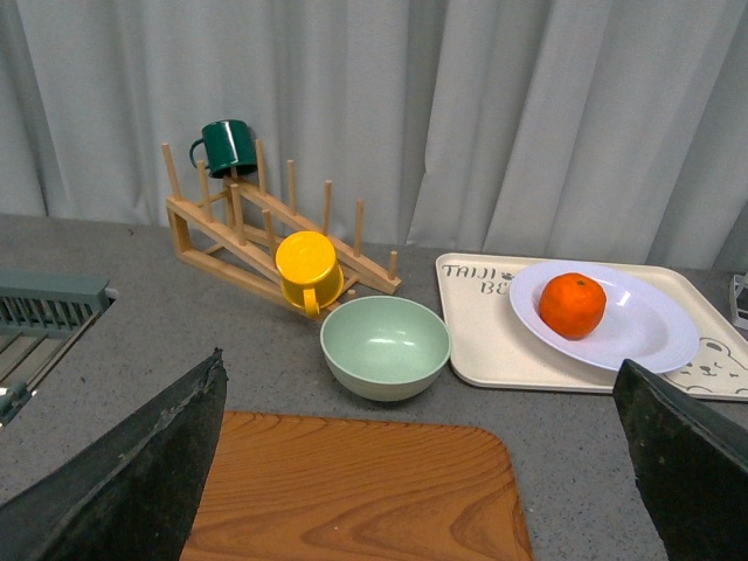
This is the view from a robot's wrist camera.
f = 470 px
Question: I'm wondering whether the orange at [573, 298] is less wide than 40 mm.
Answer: Nope

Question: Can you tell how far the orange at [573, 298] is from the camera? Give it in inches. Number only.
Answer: 21.4

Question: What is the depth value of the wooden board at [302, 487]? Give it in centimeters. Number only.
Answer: 38.4

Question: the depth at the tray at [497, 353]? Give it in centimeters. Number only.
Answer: 55.3

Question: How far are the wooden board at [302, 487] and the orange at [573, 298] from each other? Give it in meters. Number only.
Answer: 0.366

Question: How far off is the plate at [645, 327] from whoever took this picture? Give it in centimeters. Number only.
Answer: 60.9

